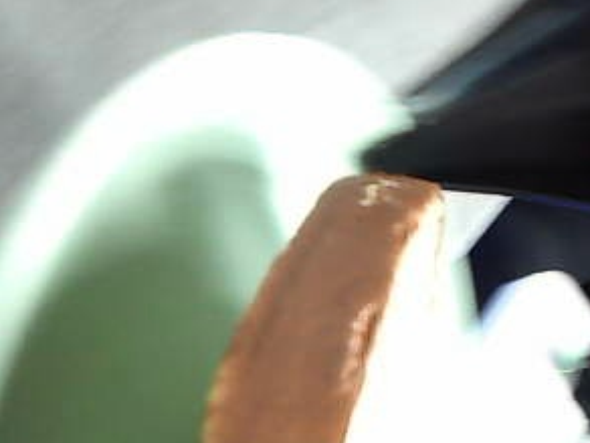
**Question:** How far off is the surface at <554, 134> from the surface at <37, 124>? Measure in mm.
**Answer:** It's about 234 millimeters.

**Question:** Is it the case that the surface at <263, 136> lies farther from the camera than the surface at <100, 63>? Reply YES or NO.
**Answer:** NO.

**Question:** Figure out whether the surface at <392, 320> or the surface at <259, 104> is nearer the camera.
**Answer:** The surface at <392, 320> is nearer.

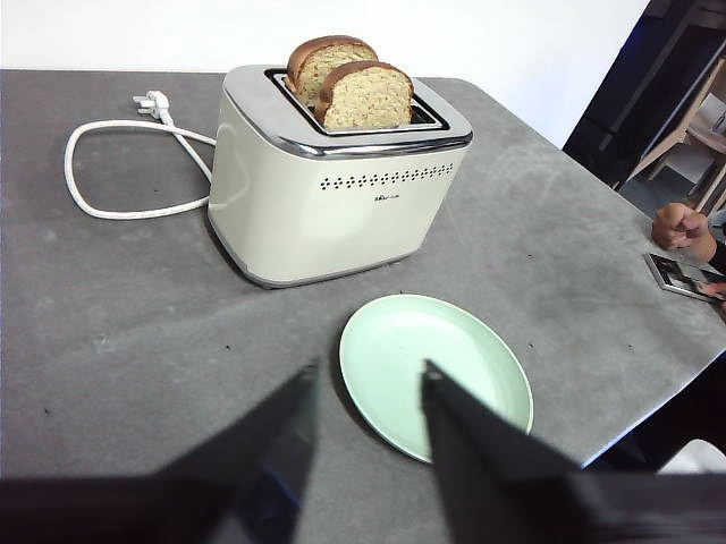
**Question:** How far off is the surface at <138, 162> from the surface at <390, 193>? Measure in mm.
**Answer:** It's about 331 millimeters.

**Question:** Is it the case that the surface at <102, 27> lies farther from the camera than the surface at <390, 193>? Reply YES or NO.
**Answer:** YES.

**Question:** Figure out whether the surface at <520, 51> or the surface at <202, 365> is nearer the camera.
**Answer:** The surface at <202, 365> is nearer.

